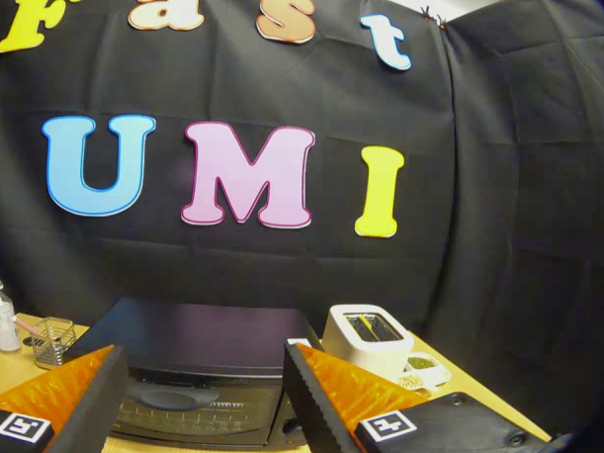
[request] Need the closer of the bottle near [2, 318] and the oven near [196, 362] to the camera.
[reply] The oven is closer to the camera.
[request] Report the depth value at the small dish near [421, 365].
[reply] It's roughly 63.6 cm from the lens.
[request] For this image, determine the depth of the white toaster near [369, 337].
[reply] I'd estimate 52.9 cm.
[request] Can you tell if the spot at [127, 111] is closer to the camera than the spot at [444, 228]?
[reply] Yep
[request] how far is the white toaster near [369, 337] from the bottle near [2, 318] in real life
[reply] It's about 68.6 cm.
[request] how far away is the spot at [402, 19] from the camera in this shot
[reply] Looks like 103.8 cm.
